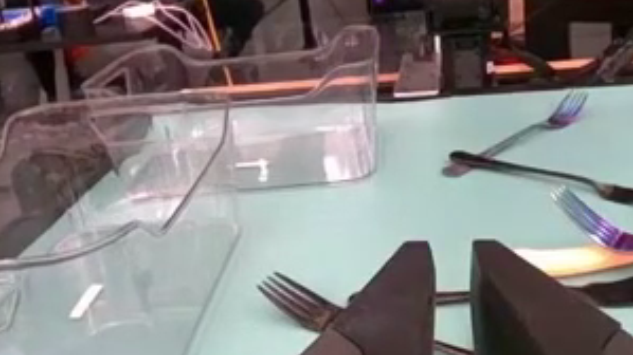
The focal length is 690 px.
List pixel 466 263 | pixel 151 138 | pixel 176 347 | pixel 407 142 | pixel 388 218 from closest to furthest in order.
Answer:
pixel 176 347 < pixel 466 263 < pixel 388 218 < pixel 151 138 < pixel 407 142

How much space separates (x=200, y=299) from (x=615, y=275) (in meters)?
0.262

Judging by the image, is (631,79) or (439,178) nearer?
(439,178)

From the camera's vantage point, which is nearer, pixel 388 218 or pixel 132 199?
pixel 388 218

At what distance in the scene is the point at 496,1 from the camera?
2.255 ft

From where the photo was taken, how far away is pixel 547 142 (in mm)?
617

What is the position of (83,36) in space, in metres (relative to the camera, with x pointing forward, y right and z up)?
(2.152, -0.705, 0.433)

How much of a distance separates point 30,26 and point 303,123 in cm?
184.8

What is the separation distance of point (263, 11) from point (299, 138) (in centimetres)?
312.7

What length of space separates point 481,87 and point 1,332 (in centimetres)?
55.5

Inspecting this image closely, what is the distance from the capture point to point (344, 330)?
74 millimetres

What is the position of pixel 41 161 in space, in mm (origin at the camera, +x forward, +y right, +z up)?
(567, -217, 13)

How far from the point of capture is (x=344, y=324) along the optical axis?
76 mm

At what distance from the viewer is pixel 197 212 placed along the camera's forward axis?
0.436m

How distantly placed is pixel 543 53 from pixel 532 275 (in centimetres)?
107.9

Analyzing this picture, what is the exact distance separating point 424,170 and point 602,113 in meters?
0.208

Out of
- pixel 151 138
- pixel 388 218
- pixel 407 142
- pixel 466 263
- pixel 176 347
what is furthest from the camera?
pixel 407 142

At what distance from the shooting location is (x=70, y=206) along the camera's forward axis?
0.616 metres

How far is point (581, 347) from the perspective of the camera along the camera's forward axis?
68mm

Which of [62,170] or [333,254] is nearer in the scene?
[333,254]

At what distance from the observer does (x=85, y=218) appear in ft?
1.990

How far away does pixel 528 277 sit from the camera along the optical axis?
0.289 ft

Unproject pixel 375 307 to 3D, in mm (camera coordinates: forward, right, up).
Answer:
(80, 7, -15)
